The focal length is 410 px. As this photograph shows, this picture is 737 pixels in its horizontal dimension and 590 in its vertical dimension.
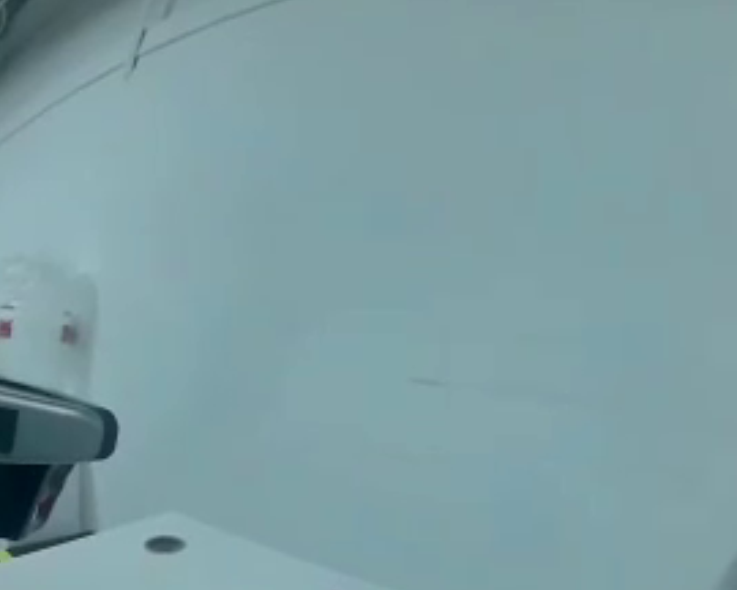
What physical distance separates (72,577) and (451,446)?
678mm

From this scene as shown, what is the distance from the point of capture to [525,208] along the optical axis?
2.648ft

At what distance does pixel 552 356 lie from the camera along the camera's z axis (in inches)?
28.61

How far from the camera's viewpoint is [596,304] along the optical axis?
0.718 meters

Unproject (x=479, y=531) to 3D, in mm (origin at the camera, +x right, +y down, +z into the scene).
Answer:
(217, 455, 694)

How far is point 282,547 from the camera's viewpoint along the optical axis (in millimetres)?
836

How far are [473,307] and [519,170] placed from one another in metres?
0.299

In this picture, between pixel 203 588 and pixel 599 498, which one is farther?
pixel 599 498

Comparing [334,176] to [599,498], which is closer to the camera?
[599,498]

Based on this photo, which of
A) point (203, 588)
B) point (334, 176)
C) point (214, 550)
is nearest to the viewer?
point (203, 588)

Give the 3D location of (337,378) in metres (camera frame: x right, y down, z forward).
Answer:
(-0.069, 0.177, 0.875)

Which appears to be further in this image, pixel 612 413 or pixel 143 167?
pixel 143 167

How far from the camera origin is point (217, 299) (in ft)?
3.410

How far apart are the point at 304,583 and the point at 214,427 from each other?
1.868ft

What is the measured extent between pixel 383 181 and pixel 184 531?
80.5cm

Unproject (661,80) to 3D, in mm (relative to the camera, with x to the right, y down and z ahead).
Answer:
(597, -493, 757)

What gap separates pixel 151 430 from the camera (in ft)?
3.463

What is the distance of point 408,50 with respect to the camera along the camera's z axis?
985 millimetres

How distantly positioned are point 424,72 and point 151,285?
0.901 metres

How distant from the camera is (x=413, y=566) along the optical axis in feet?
2.360

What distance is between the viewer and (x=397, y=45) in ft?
3.280

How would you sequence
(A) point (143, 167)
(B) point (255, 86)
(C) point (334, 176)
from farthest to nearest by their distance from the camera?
(A) point (143, 167)
(B) point (255, 86)
(C) point (334, 176)

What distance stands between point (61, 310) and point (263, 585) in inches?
44.97
